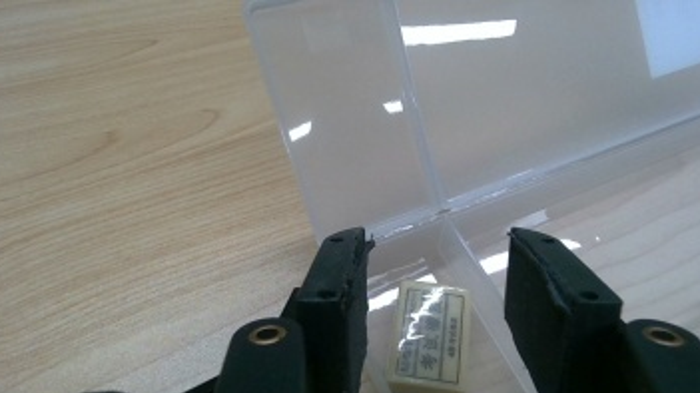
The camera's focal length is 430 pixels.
Not the length, the width: how wide is the small cream eraser seen at (427, 356)?
around 2.3cm
How long is the small cream eraser seen at (427, 356) please?
around 3.4cm
I'm wondering how far the small cream eraser seen at (427, 356) is from the box seen at (589, 122).
around 10.9cm
